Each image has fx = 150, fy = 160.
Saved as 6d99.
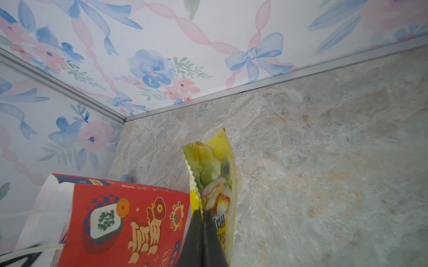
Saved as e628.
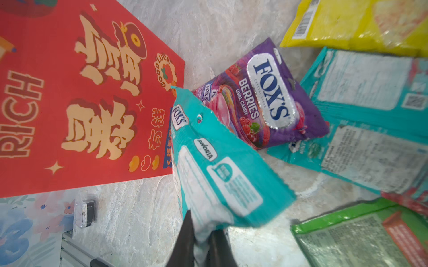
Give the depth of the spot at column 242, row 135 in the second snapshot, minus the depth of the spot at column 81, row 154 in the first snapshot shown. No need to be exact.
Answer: -435 millimeters
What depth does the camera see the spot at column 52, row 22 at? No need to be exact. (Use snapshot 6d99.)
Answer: 378 millimeters
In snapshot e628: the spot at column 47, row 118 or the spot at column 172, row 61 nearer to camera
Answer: the spot at column 47, row 118
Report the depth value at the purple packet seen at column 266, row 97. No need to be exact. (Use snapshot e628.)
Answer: 192 millimeters
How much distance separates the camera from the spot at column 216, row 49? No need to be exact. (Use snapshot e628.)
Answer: 268 millimeters
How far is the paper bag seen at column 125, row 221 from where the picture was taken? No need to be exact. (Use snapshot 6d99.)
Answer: 241 millimeters
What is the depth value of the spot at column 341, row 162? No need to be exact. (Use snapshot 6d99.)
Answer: 273 millimeters
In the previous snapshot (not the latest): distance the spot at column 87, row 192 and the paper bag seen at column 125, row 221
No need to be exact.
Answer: 76 millimeters
